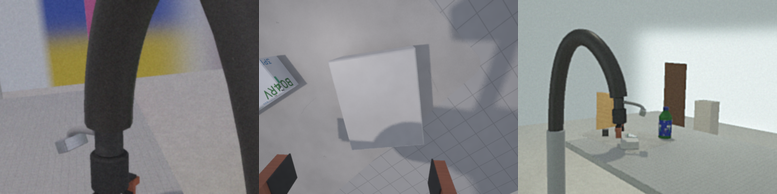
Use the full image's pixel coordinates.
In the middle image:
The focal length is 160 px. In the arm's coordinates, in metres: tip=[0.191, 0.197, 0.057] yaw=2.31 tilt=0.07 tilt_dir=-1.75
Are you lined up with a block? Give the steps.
Block: pixel (379, 98)
Where the gripper would land: (372, 130)
Gap right in the picture ≈ 0.011 m
Gap up in the picture ≈ 0.047 m
Picture right, in the arm's axes = (cos(yaw), sin(yaw)) = (cos(2.31), sin(2.31)) = (-0.674, 0.739)
Picture up, in the arm's axes = (-sin(yaw), cos(yaw)) = (-0.739, -0.674)
Move = gap right * picture right + gap up * picture up = 0.011 * (-0.674, 0.739) + 0.047 * (-0.739, -0.674) = (-0.042, -0.024) m
Goal = tip + move = (0.191, 0.197) + (-0.042, -0.024) = (0.149, 0.173) m
Length of the move = sqrt((-0.042)^2 + (-0.024)^2) = 0.048 m
Lined up (within 0.02 m)? 0.048 >= 0.02, so no
